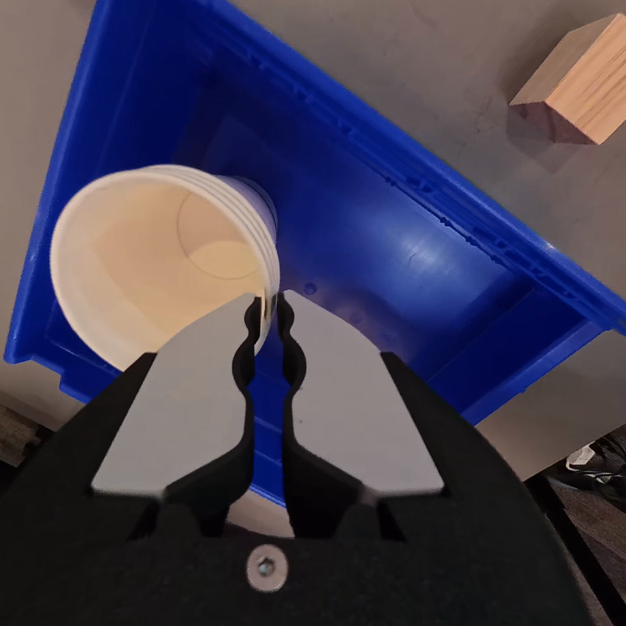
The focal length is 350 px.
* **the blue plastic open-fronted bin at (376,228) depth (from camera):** 25.6 centimeters.
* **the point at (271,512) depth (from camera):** 40.5 centimeters.
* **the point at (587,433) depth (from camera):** 33.5 centimeters.
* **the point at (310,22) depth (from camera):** 20.6 centimeters.
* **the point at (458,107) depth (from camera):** 22.5 centimeters.
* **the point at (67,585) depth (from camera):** 4.3 centimeters.
